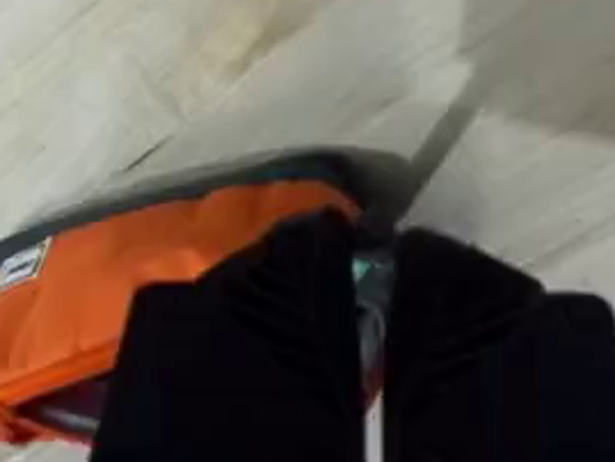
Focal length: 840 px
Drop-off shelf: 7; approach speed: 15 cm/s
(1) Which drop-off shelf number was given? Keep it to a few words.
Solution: Shelf 7
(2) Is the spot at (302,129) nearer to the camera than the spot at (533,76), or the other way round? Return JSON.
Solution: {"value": "spot at (533,76)"}
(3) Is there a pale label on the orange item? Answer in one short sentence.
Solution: Yes, there is a pale label on its left side.
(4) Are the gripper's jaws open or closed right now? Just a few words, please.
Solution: Nearly closed, with a narrow gap
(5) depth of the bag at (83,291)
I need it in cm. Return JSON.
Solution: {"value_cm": 34.3}
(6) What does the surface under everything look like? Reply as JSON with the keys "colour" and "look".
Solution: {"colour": "pale beige-grey", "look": "wood-like"}
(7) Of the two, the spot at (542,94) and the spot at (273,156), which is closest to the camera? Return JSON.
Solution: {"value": "spot at (542,94)"}
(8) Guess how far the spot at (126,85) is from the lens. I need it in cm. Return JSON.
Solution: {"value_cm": 37.8}
